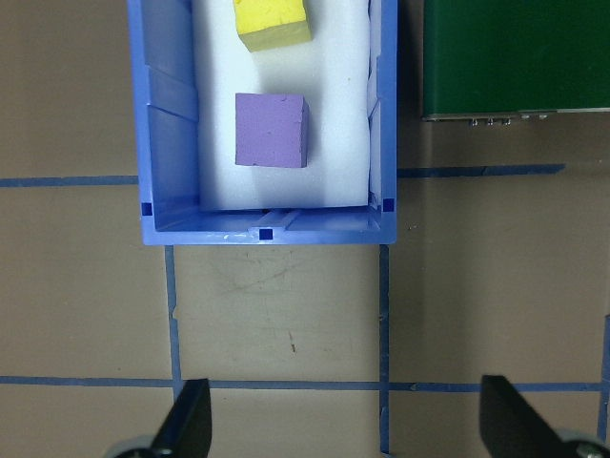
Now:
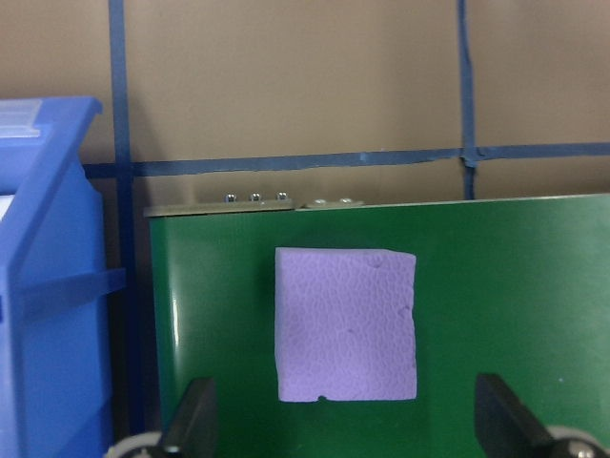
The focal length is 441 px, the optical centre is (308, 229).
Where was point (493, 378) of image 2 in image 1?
on the gripper
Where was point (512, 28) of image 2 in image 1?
out of view
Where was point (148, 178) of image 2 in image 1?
out of view
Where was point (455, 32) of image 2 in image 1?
out of view
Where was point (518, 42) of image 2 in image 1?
out of view
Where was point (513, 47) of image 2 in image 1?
out of view
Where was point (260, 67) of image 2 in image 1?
out of view
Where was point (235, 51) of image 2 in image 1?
out of view
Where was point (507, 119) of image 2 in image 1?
out of view
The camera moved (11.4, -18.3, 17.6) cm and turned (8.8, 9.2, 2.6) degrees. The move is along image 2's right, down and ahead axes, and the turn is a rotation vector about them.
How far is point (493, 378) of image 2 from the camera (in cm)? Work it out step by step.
In image 1: it moves with the camera, so can't triangulate
Estimated depth ~ 13.5 cm
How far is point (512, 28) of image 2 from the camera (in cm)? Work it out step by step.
In image 1: out of view, so can't triangulate
Estimated depth ~ 31.3 cm
